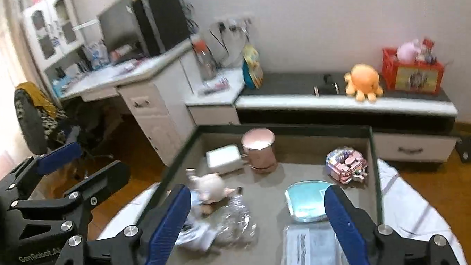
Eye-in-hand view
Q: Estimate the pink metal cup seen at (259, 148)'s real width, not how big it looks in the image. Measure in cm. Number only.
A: 4.1
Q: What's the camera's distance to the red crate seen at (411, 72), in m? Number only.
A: 0.820
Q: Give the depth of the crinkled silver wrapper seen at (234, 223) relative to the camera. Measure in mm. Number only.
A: 248
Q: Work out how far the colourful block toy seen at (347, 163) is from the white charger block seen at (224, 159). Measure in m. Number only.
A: 0.179
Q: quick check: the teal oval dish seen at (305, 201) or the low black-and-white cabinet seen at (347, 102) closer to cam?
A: teal oval dish
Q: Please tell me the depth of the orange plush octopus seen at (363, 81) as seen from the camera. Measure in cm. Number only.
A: 87.3
